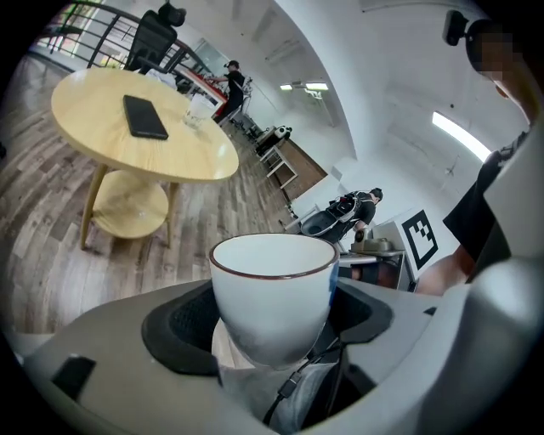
(1) What is the depth value of the cup at 273,292?
Solution: Approximately 0.04 m
(2) Depth difference? the point at 317,176 vs. the point at 155,204.
Solution: Approximately 3.01 m
(3) Tell me the distance from the viewpoint to the point at 258,203.
Solution: Approximately 2.23 m
